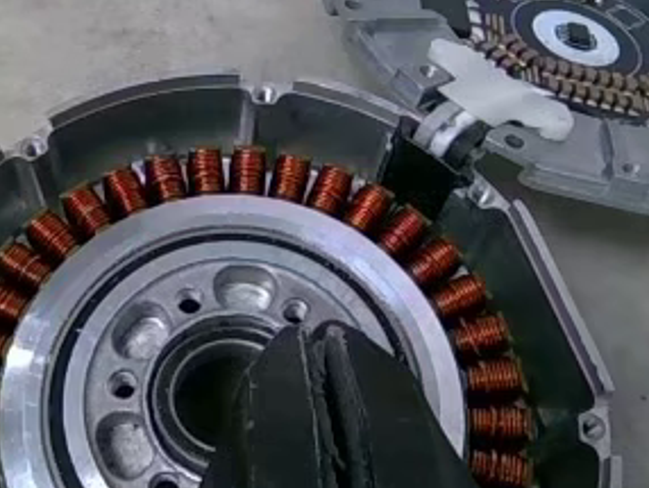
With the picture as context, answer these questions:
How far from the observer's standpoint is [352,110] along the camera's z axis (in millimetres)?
119

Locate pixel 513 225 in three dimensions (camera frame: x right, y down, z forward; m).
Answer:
(0.023, -0.002, 0.115)

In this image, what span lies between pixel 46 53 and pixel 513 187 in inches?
3.09

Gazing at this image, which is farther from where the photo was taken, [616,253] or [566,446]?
[616,253]

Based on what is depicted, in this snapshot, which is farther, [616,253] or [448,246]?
[616,253]

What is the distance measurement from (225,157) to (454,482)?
0.208 feet

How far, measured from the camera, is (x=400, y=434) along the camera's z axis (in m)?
0.074

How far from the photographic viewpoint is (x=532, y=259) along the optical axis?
0.113 metres

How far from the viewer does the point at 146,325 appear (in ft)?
0.351

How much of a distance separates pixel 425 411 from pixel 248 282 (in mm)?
40

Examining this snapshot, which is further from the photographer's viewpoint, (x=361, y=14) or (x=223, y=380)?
(x=361, y=14)

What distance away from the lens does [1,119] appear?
0.452 feet

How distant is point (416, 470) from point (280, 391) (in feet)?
0.054

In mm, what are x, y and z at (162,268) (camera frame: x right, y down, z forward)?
(-20, 3, 108)

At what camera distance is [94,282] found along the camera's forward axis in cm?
10.6

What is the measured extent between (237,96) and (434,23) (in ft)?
0.111

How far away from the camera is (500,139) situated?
11.7cm

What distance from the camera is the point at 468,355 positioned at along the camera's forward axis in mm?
111

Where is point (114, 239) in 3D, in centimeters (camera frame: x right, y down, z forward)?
(-2.6, -0.1, 10.9)

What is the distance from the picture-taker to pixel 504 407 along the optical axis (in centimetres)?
10.9
